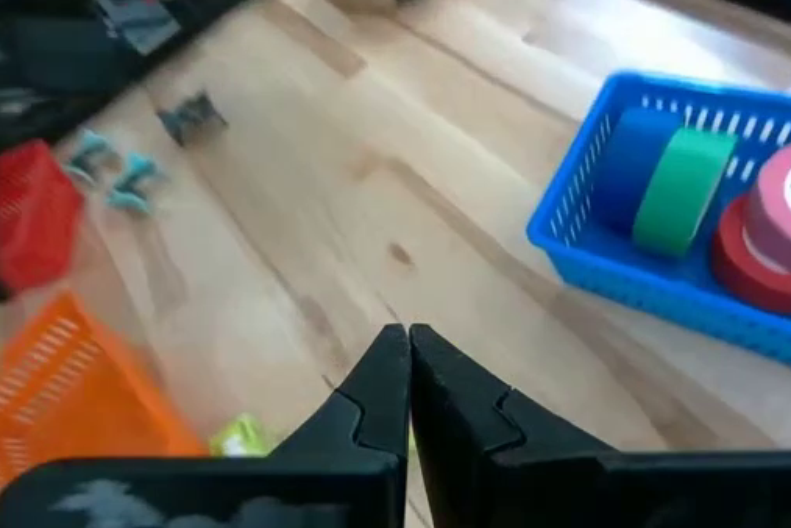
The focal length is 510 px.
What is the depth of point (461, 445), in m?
0.070
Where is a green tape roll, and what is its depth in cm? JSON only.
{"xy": [688, 172], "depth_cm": 22.3}
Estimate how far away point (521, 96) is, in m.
0.355
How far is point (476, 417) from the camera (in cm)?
6.7
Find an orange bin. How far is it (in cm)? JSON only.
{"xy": [67, 403], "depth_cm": 35.3}
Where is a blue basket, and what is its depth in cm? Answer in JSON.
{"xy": [663, 286], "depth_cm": 21.1}
